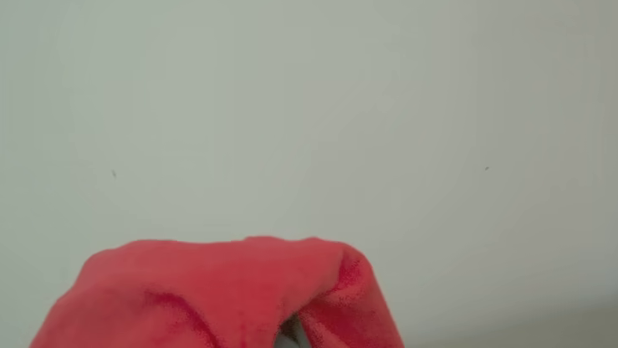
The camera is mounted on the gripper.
Q1. What's the depth to the point at [474, 47]? (Unit: centimeters)
A1. 62.6

Q2. What's the depth to the point at [425, 191]? (Unit: centimeters)
A2. 62.9

Q3. What's the depth to the point at [335, 57]? (Unit: centimeters)
A3. 57.7

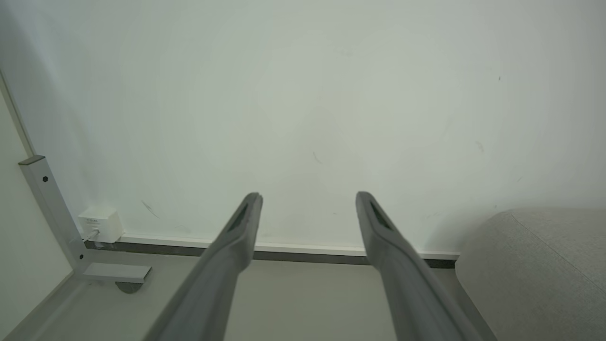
Q4. What's the depth to the point at [89, 119]? (Unit: centimeters)
A4. 54.5

Q5. What's the depth to the point at [485, 67]? (Unit: centimeters)
A5. 49.7

Q6. What's the depth to the point at [404, 309]? (Unit: centimeters)
A6. 6.3

